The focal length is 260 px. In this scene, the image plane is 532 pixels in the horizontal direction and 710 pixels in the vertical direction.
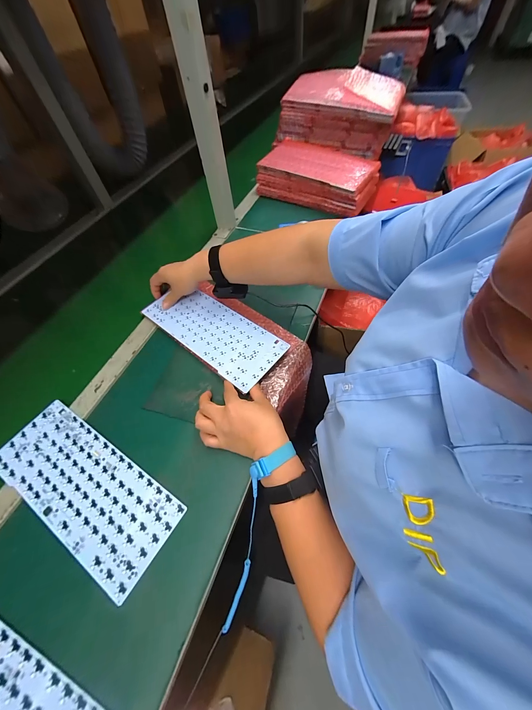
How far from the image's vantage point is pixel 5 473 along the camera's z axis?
1.272ft

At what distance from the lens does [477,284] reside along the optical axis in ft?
0.615

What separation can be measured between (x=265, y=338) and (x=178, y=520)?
313 millimetres

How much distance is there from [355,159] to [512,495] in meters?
0.909

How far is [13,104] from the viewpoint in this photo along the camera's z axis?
32.35 inches

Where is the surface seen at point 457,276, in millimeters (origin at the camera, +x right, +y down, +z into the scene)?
(171, -69, 230)

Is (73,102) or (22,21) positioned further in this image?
(73,102)

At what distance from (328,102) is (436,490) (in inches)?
37.81

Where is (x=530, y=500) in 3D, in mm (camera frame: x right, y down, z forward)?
(131, 72, 124)

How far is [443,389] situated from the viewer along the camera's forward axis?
0.184 m

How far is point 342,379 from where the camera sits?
0.996ft

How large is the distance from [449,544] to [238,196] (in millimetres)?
1010

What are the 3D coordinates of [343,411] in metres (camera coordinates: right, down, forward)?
(0.085, 0.063, 0.281)

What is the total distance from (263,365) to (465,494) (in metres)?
0.325

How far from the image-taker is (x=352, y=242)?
33.4cm

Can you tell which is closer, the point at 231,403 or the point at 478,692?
the point at 478,692

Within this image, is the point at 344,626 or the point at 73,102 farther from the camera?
the point at 73,102

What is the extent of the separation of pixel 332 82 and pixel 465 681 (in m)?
1.133

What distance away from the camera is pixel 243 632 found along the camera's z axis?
64.0cm

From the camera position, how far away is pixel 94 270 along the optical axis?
93.2 centimetres

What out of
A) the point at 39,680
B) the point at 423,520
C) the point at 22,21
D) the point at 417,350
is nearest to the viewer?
the point at 423,520

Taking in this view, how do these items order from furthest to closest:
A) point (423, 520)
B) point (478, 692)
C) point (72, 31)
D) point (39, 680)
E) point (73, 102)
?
point (72, 31) → point (73, 102) → point (39, 680) → point (423, 520) → point (478, 692)

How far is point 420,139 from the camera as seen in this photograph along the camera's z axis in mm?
1937
